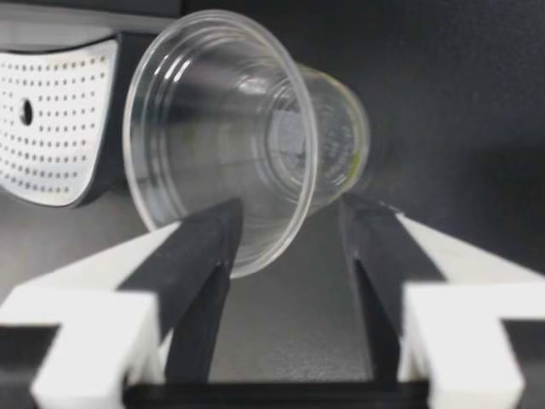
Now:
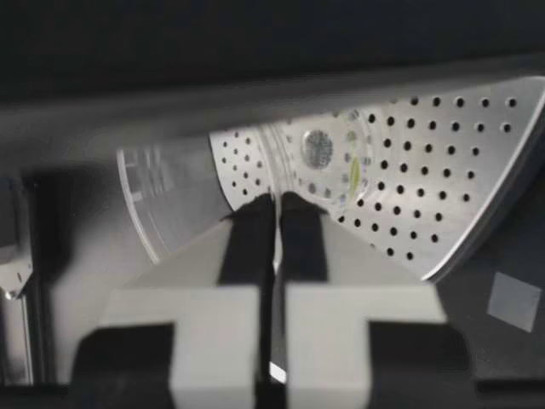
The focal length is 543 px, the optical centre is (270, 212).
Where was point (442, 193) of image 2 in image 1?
[84, 127]
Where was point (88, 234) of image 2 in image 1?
out of view
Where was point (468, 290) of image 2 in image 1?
[127, 202]
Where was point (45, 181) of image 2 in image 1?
out of view
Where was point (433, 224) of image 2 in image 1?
[81, 149]
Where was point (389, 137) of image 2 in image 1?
[55, 94]
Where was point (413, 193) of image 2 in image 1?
[70, 130]
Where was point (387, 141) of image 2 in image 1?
[57, 98]
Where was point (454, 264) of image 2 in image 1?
[95, 174]
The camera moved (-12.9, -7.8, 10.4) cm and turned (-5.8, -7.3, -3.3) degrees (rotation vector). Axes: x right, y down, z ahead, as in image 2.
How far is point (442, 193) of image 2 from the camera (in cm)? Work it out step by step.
In image 1: (84, 127)
Lens distortion: small
With the camera's turn undone = (84, 127) rotated by (5.8, 7.3, 3.3) degrees = (162, 65)
Disparity in x = 162 − 442 = -280 px
Pixels from centre = 162 − 270 = -108 px
Depth = (focal length × move right − pixels from centre × move ahead) ÷ disparity = (543 × (-12.9) − (-108) × 10.4) ÷ (-280) = (-7004.7 − (-1123.2)) ÷ (-280) = -5881.5 ÷ (-280) = 21.0 cm
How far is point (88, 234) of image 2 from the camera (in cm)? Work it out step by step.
In image 1: out of view, so can't triangulate
Estimated depth ≈ 49.3 cm
